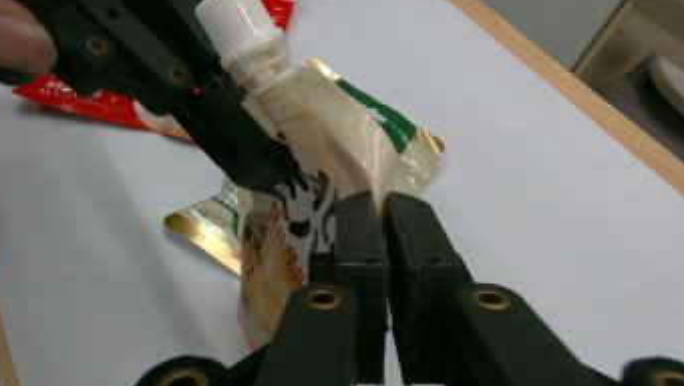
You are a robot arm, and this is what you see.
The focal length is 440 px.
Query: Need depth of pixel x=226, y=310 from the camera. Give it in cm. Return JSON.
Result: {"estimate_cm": 24.3}
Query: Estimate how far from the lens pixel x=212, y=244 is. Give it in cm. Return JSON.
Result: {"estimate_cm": 25.7}
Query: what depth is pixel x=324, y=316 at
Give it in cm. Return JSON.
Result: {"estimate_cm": 6.4}
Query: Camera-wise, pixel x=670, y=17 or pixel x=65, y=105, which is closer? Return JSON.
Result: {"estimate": "pixel x=65, y=105"}
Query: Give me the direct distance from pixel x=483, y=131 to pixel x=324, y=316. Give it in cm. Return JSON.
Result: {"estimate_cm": 35.8}
